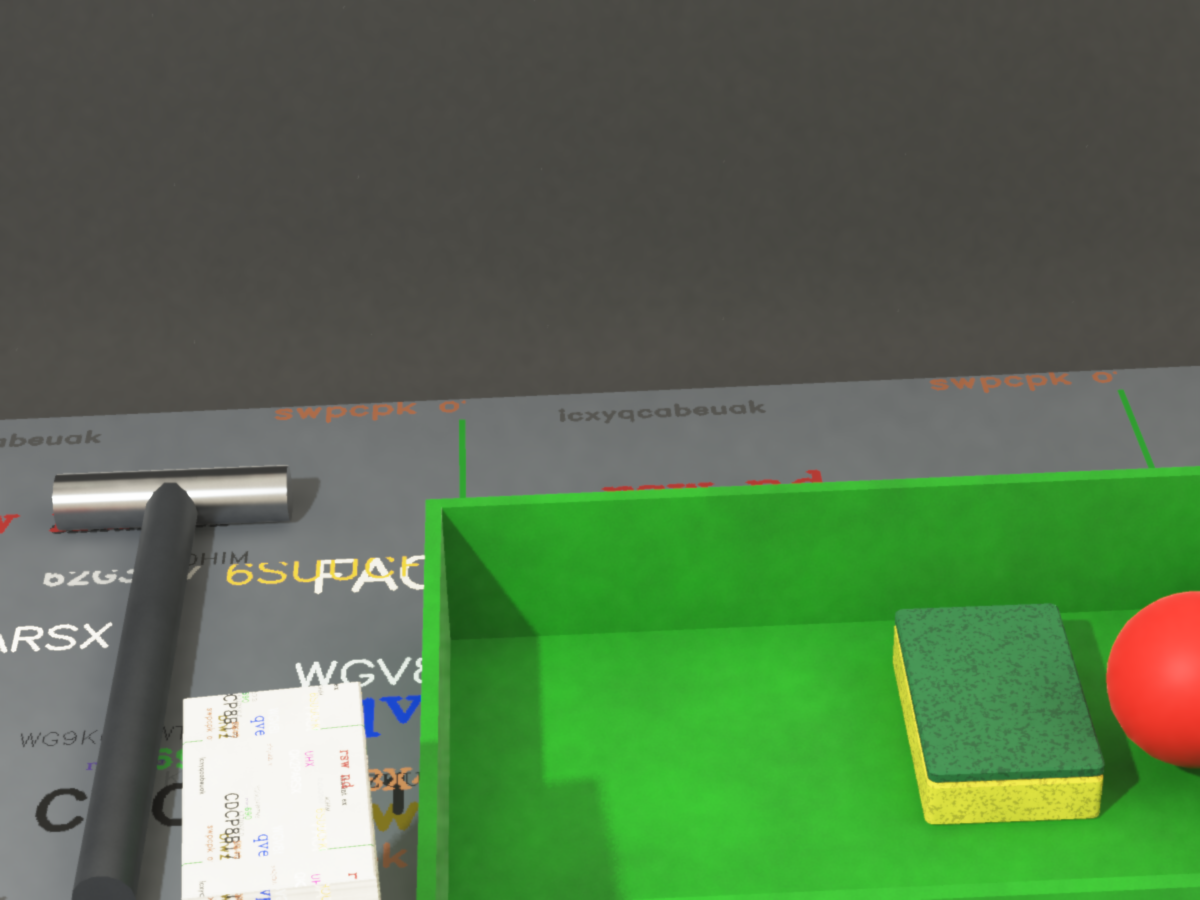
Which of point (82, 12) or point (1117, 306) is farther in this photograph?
point (1117, 306)

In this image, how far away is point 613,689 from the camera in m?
1.12

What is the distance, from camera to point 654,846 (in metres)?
1.04

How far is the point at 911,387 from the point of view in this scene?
4.350 ft

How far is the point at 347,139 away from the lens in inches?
52.31

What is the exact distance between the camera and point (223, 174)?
1.34 metres

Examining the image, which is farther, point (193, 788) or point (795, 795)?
point (795, 795)

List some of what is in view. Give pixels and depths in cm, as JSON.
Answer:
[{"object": "hammer", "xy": [149, 635], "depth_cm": 112.6}]

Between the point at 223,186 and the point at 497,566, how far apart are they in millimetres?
317

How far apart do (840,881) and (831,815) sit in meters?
0.04

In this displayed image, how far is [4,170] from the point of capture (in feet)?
4.36

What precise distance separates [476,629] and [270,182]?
0.31 meters

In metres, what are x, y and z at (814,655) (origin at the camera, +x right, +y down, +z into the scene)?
(0.094, 0.090, 1.140)

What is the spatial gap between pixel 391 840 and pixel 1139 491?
1.170 feet

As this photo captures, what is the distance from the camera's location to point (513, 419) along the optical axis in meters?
1.31

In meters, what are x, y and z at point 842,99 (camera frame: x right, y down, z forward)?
(0.124, -0.180, 1.330)

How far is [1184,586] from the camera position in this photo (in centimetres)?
115.6
